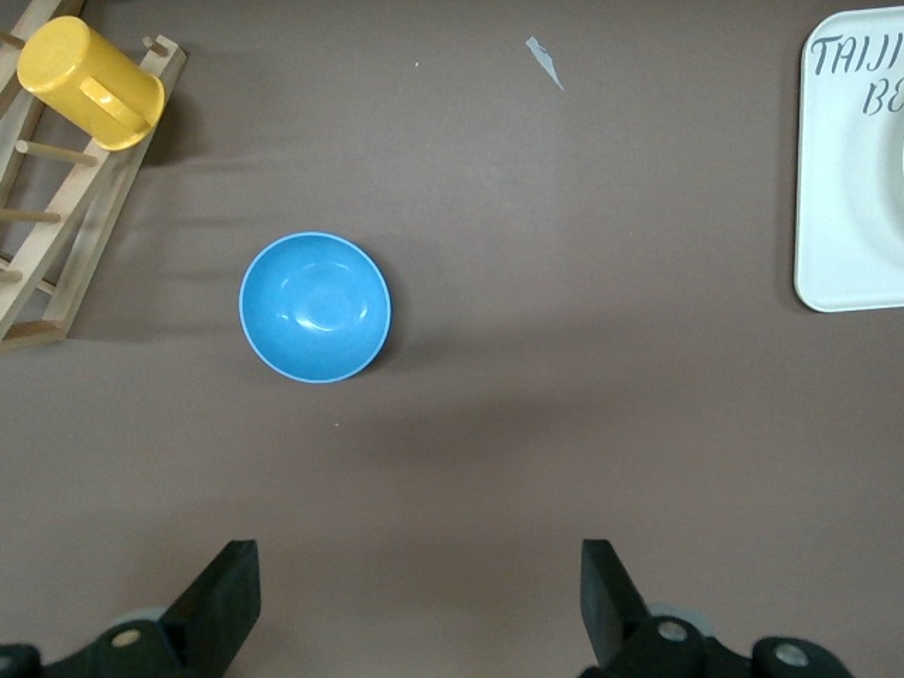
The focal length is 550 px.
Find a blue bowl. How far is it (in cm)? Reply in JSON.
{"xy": [315, 310], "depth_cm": 52.2}
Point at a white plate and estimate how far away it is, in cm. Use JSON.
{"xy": [849, 267], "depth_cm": 51.9}
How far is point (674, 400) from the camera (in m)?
0.545
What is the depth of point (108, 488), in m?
0.569
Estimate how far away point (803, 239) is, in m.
0.514
